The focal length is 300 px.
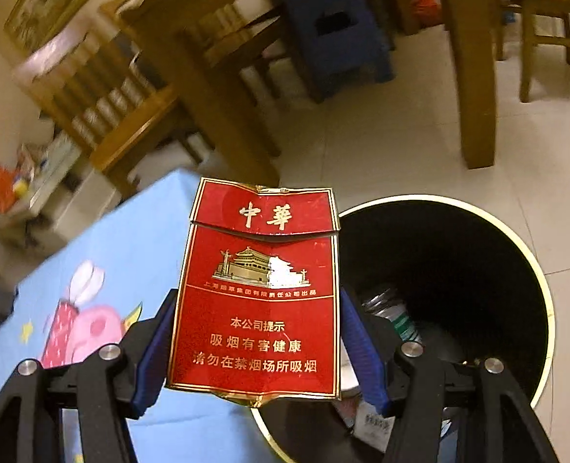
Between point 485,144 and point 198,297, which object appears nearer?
point 198,297

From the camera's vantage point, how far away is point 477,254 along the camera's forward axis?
0.773 ft

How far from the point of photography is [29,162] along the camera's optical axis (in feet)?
4.640

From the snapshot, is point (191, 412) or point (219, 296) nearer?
point (219, 296)

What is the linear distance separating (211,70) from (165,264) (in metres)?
0.675

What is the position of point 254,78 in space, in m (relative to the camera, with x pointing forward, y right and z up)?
(1.538, -0.160, 0.870)

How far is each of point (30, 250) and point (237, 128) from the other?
2.025m

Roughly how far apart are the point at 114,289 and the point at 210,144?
4.004ft

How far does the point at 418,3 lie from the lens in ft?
4.243

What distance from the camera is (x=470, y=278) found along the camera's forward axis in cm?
25.7

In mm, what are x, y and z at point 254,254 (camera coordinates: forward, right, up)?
(119, -12, -9)

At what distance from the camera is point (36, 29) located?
5.626 ft

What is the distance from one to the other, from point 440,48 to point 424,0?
454 mm

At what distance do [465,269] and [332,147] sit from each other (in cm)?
89.8

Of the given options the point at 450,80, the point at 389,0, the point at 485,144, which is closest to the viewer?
the point at 485,144

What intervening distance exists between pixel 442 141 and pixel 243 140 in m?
0.653

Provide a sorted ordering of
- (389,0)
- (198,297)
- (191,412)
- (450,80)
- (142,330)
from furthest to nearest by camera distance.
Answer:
(389,0) → (450,80) → (191,412) → (198,297) → (142,330)

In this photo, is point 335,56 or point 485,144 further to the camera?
point 335,56

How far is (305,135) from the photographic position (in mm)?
1198

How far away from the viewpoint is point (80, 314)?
0.299 meters

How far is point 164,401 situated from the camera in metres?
0.193

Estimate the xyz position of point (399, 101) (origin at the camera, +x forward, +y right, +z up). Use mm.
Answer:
(1085, 483, 526)

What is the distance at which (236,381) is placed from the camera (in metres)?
0.094
